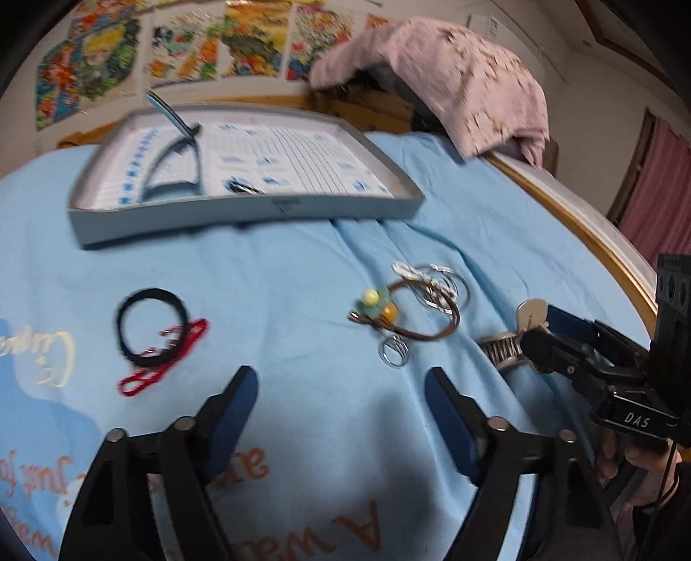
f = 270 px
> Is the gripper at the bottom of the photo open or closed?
It's open.
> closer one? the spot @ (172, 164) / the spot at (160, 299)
the spot at (160, 299)
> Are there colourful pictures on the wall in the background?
Yes, several colourful pictures are on the wall.
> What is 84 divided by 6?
84 divided by 6 is 14.
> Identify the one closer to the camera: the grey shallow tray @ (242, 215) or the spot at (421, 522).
the spot at (421, 522)
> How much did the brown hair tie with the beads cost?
Can't tell from the photo.
